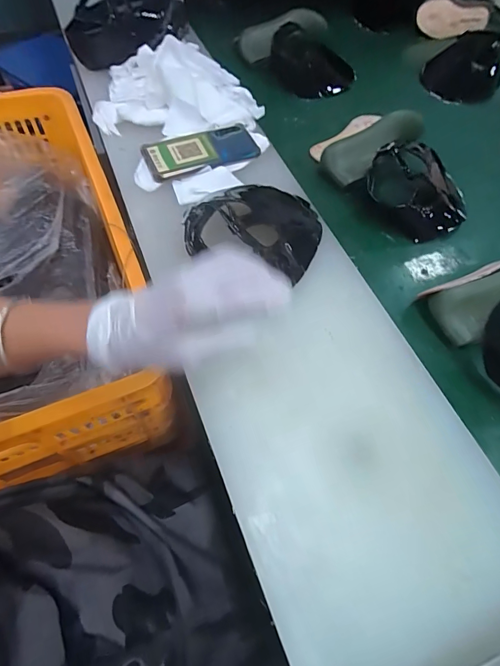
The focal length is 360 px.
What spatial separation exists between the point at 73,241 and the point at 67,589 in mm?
516

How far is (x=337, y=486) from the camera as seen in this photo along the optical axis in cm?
34.4

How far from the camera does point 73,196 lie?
667 millimetres

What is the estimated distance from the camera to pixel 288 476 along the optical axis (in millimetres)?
345

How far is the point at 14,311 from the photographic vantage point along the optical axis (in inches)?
10.97

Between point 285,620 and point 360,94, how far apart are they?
836 mm

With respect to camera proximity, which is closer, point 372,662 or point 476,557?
point 372,662

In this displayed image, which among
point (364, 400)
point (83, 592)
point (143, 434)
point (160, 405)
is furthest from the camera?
point (143, 434)

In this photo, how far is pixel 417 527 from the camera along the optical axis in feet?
1.067

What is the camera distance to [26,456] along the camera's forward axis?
1.469 feet

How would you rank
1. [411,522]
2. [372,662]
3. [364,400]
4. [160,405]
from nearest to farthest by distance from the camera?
[372,662]
[411,522]
[364,400]
[160,405]

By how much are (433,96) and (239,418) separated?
0.782m

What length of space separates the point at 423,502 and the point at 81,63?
839 mm

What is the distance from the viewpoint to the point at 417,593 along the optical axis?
29.5cm

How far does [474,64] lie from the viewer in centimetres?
73.8

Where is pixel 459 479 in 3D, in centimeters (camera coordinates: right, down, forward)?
(20.3, 14.2, 35.0)

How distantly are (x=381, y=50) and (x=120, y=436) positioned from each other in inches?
37.87

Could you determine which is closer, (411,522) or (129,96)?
(411,522)

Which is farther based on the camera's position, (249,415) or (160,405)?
(160,405)

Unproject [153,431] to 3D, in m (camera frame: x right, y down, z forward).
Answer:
(-0.148, 0.151, 0.555)

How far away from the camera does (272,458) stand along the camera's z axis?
1.146ft

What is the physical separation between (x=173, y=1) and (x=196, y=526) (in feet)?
2.792

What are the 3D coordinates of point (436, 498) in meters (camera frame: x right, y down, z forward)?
(0.175, 0.156, 0.341)
